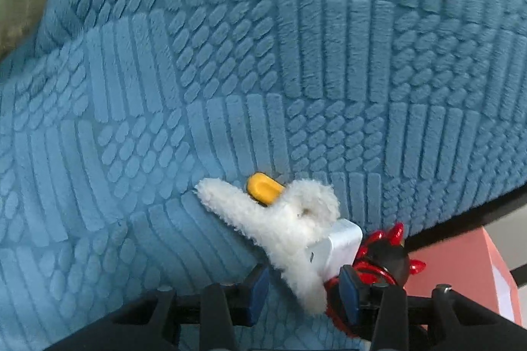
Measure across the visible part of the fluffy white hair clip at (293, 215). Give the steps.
Physical size ≈ 5.6 cm
Edges: (261, 247), (325, 185)
Size in pixels = √((325 - 261)² + (247 - 185)²) = 89 px
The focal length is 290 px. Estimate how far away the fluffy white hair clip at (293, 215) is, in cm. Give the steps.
Depth = focal length × physical size / size in pixels = 290 × 5.6 / 89 = 18.2 cm
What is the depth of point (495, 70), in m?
0.133
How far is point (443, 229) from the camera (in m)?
0.257
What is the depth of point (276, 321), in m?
0.190
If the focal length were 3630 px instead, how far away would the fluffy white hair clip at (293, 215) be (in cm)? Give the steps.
Depth = focal length × physical size / size in pixels = 3630 × 5.6 / 89 = 228.4 cm
